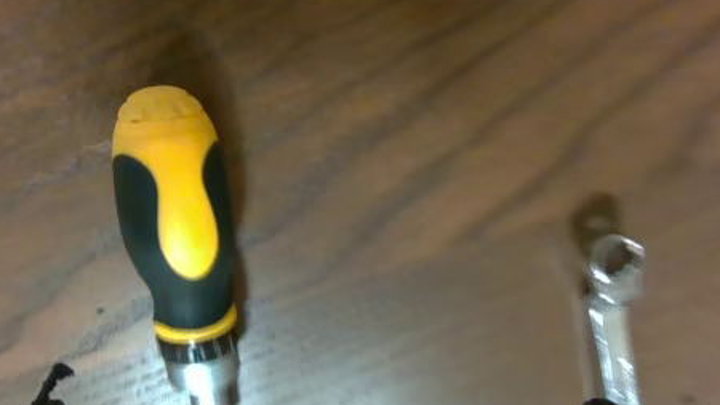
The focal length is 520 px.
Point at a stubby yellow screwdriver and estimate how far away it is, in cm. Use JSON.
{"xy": [172, 189], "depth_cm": 12.7}
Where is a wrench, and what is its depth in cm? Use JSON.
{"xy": [616, 253], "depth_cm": 17.1}
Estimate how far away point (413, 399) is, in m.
0.18
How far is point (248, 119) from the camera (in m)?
0.15
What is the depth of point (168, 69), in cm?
14.7
